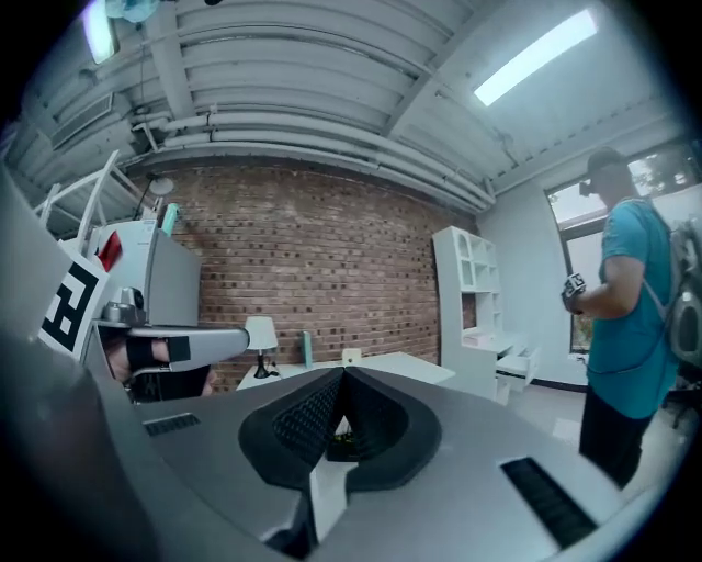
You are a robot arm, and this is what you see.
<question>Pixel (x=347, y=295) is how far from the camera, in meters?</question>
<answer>1.245 meters</answer>
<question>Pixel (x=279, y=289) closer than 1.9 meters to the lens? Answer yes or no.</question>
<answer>yes</answer>
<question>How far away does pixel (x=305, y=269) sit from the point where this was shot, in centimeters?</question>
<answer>116.0 centimeters</answer>
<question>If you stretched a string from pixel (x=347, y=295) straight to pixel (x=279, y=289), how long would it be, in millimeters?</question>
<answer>496 millimeters</answer>
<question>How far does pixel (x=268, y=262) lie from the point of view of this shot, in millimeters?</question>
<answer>1075 millimeters</answer>
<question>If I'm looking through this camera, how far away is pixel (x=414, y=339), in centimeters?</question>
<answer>140.8 centimeters</answer>
